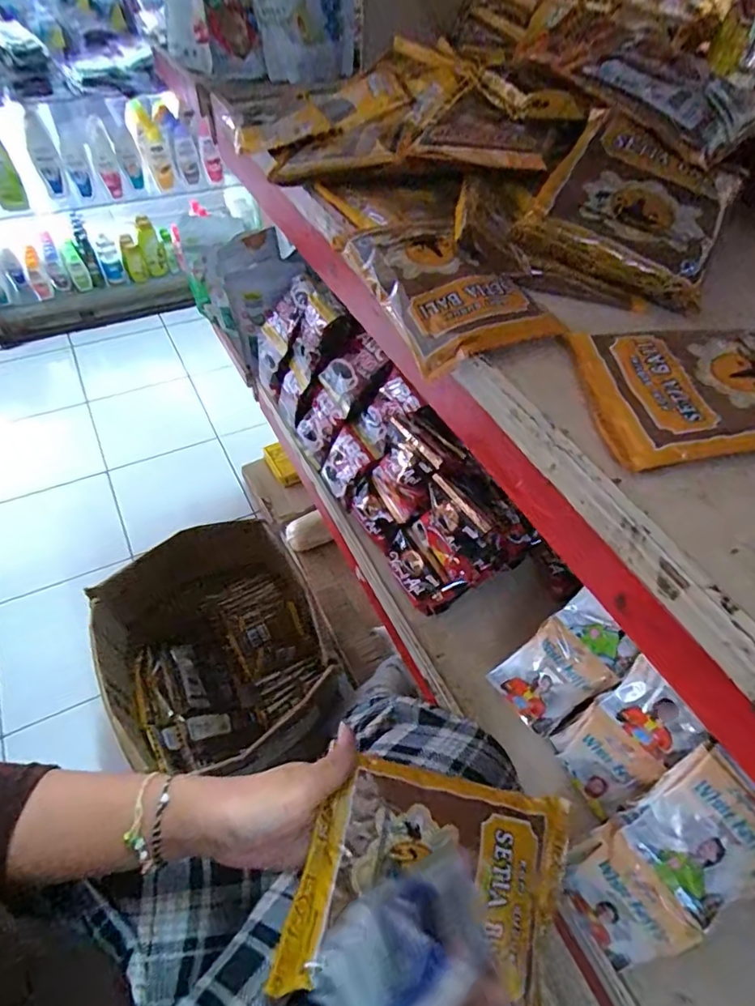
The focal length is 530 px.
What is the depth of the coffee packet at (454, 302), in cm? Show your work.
Edges: (342, 252), (564, 333)
Physical size ≈ 15.7 cm
Apparent size = √((564 - 342)² + (333 - 252)²) = 236 px
Depth = focal length × physical size / apparent size = 530 × 15.7 / 236 = 35.3 cm
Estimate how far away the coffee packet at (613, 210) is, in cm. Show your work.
Edges: (549, 175), (715, 242)
Physical size ≈ 13.1 cm
Apparent size = √((715 - 549)² + (242 - 175)²) = 179 px
Depth = focal length × physical size / apparent size = 530 × 13.1 / 179 = 38.8 cm
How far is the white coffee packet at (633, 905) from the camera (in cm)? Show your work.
Edges: (583, 842), (675, 955)
Physical size ≈ 11.9 cm
Apparent size = √((675 - 583)² + (955 - 842)²) = 146 px
Depth = focal length × physical size / apparent size = 530 × 11.9 / 146 = 43.2 cm
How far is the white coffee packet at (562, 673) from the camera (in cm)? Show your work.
Edges: (513, 708), (615, 623)
Physical size ≈ 13.6 cm
Apparent size = √((615 - 513)² + (708 - 623)²) = 133 px
Depth = focal length × physical size / apparent size = 530 × 13.6 / 133 = 54.2 cm
